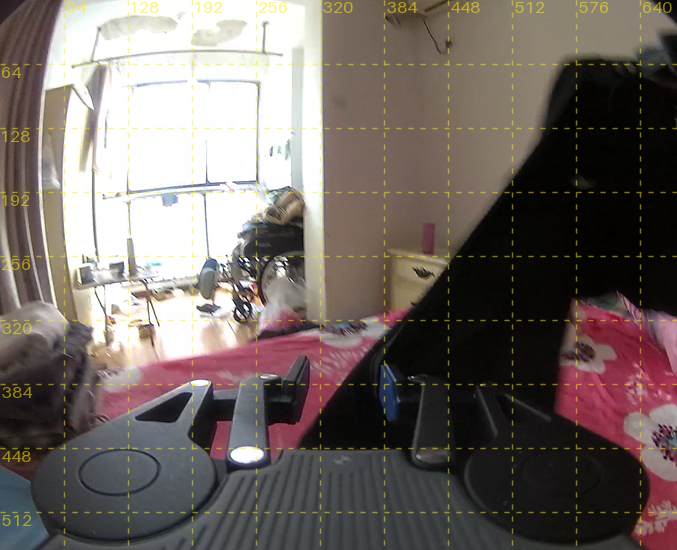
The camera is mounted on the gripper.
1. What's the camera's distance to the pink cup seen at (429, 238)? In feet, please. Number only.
5.4
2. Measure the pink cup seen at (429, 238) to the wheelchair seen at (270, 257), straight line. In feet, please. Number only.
3.6
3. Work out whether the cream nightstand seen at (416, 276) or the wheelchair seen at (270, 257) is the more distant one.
wheelchair
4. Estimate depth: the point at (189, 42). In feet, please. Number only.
7.2
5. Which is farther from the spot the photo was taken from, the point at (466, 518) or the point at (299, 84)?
point at (299, 84)
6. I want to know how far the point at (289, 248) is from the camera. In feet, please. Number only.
7.1
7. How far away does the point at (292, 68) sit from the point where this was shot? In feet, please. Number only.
7.3
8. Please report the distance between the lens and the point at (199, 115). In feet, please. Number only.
9.1
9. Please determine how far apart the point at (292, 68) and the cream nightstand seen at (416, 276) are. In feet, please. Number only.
6.9
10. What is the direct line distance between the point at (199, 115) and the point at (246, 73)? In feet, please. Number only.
2.2
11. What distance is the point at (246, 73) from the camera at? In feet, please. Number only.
9.0
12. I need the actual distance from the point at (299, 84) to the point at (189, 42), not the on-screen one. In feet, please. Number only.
4.9
